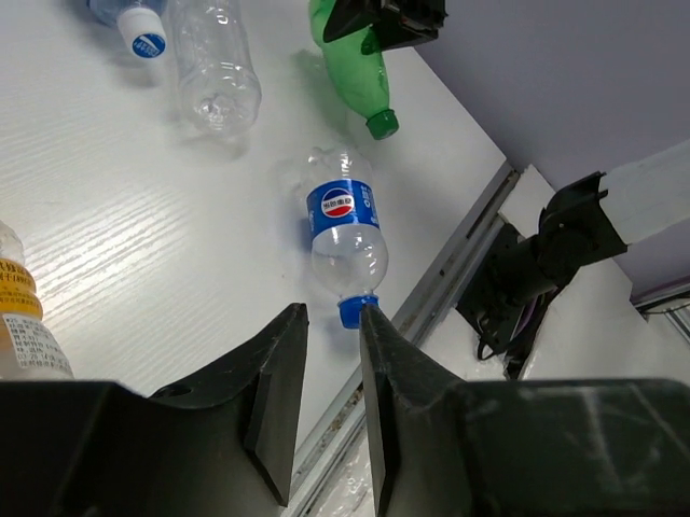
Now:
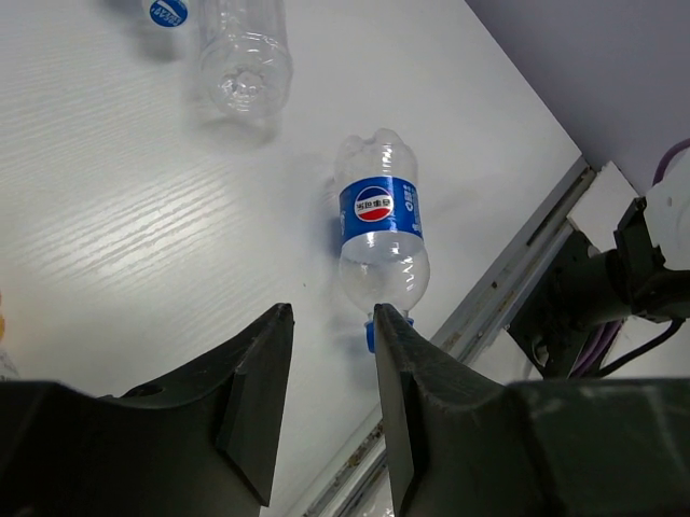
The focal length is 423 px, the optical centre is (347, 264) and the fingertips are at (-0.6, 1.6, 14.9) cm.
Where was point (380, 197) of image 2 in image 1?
[342, 196]
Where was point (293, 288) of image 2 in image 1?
[274, 279]
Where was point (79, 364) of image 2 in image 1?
[97, 350]
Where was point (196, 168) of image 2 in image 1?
[181, 179]
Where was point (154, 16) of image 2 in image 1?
[136, 49]
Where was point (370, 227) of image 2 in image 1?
[336, 222]
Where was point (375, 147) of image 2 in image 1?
[334, 155]
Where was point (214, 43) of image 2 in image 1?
[192, 72]
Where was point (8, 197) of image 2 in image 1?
[21, 208]
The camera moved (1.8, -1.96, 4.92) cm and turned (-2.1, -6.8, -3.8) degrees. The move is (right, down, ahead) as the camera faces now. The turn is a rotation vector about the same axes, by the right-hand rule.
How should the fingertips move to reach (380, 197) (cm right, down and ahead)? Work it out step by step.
Match in image 1: (342, 196)
Lens distortion: small
Corrected for the turn = (342, 196) rotated by (2.1, 6.8, 3.8) degrees = (398, 181)
Parallax in x = 398 - 380 = 18 px
Pixels from centre = 398 - 347 = 51 px
Depth = (focal length * move right - pixels from centre * move ahead) / parallax = (423 * 1.8 - 51 * 4.92) / 18 = (761.4 - 250.92) / 18 = 510.48 / 18 = 28.4 cm
Right of the camera = (x - centre x) * depth / focal length = (380 - 347) * 28.4 / 423 = 2.2 cm
Down from the camera = (y - centre y) * depth / focal length = (197 - 264) * 28.4 / 423 = -4.5 cm
Offset = (right, down, depth) - fingertips = (2.2, -4.5, 28.4) - (-0.6, 1.6, 14.9) = (2.8, -6.1, 13.5) cm
Between the fingers? no
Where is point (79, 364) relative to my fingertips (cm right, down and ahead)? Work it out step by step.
Match in image 1: (97, 350)
Lens distortion: small
Corrected for the turn = (97, 350) rotated by (2.1, 6.8, 3.8) degrees = (158, 315)
Parallax in x = 158 - 79 = 79 px
Pixels from centre = 158 - 347 = -189 px
Depth = (focal length * move right - pixels from centre * move ahead) / parallax = (423 * 1.8 - (-189) * 4.92) / 79 = (761.4 - (-929.88)) / 79 = 1691.28 / 79 = 21.4 cm
Right of the camera ~ -13.8 cm
Down from the camera ~ 5.1 cm
Offset = (right, down, depth) - fingertips = (-13.8, 5.1, 21.4) - (-0.6, 1.6, 14.9) = (-13.2, 3.5, 6.5) cm
Between the fingers? no
